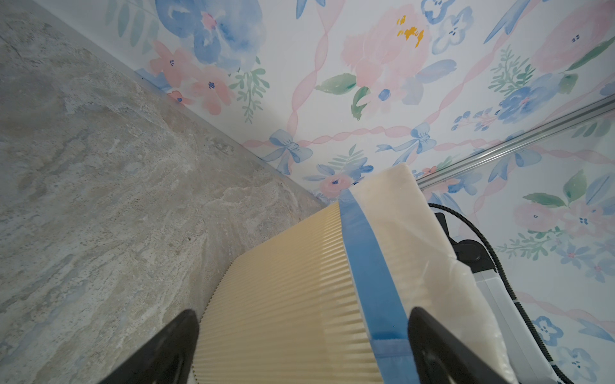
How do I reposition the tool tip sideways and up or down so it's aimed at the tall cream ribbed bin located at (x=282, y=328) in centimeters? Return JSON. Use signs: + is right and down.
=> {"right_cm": -1.9, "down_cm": 10.3}
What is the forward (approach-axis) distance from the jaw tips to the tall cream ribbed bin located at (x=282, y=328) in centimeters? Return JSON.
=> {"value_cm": 6.2}
